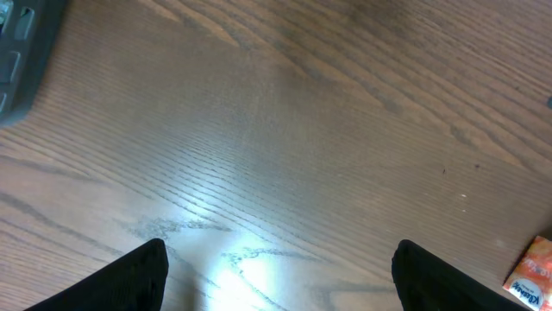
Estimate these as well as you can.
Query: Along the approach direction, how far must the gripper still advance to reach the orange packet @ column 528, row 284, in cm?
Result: 15.2 cm
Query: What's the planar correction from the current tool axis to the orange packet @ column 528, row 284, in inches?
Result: 11.3 in right, 7.9 in down
